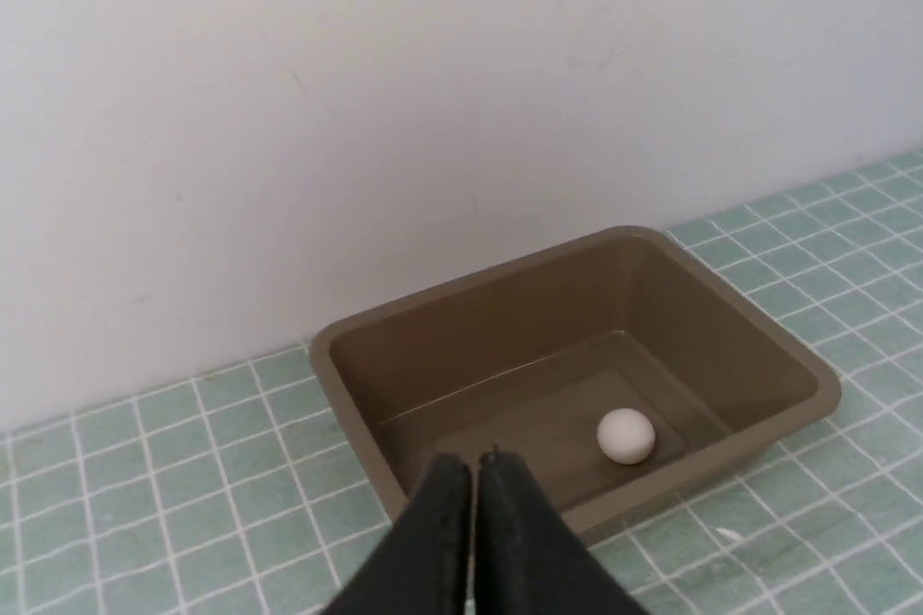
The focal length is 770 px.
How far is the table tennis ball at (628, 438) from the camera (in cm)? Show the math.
True size ≈ 4.0 cm
Edges: (605, 415), (646, 456)
Apparent size = √((646 - 605)² + (456 - 415)²) = 58 px
Distance from the camera = focal length · true size / apparent size = 770 · 4.0 / 58 = 53.1 cm
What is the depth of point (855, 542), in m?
0.515
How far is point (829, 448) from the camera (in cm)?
57.6
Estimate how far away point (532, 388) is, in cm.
62.0
